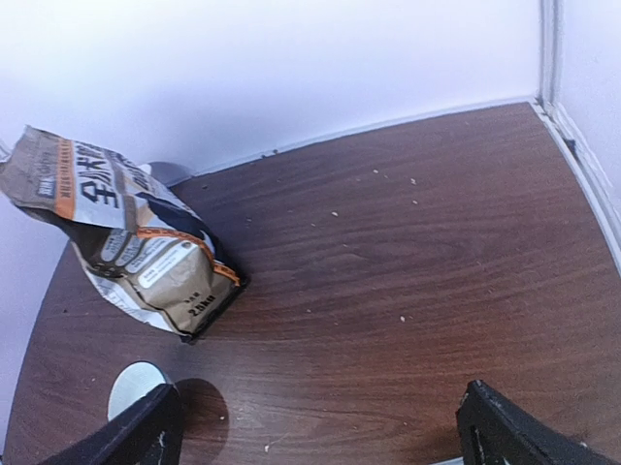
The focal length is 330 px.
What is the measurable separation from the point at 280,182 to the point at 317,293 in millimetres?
210

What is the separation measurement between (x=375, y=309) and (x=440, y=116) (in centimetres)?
32.6

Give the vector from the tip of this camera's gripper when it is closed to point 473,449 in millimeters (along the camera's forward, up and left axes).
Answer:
(-12, -15, -49)

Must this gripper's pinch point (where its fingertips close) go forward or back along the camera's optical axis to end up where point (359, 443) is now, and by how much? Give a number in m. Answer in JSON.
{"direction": "forward", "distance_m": 0.170}

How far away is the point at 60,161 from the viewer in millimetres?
292

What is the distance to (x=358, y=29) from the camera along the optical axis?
40.7 centimetres

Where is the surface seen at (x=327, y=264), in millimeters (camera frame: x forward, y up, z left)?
(394, -41, -15)

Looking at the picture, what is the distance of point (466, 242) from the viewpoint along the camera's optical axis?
34.1cm

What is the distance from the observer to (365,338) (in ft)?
1.06

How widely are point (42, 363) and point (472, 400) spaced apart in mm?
789

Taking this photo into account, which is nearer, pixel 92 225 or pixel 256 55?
pixel 92 225

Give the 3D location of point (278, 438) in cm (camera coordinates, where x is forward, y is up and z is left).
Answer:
(28.9, -21.3, 3.7)

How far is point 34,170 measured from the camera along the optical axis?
249 mm

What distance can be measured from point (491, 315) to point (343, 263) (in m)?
0.18

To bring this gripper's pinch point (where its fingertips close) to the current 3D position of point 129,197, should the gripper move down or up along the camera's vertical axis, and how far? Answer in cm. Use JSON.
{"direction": "up", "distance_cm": 9.0}

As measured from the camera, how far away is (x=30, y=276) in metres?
0.65

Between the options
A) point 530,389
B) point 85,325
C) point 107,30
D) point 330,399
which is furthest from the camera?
point 85,325

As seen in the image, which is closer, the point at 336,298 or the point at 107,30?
the point at 336,298

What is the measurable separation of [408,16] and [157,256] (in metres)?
0.45

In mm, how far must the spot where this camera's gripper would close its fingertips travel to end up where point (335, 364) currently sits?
242

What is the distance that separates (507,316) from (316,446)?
0.23m

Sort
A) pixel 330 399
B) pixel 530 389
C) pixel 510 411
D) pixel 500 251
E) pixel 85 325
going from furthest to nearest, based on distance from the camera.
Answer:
1. pixel 85 325
2. pixel 500 251
3. pixel 330 399
4. pixel 530 389
5. pixel 510 411

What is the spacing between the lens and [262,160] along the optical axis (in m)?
0.57

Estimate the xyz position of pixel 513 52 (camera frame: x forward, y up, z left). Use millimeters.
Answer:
(392, 274, -305)

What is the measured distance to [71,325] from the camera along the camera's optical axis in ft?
1.71

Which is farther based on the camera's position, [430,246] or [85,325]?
[85,325]

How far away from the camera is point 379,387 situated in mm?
289
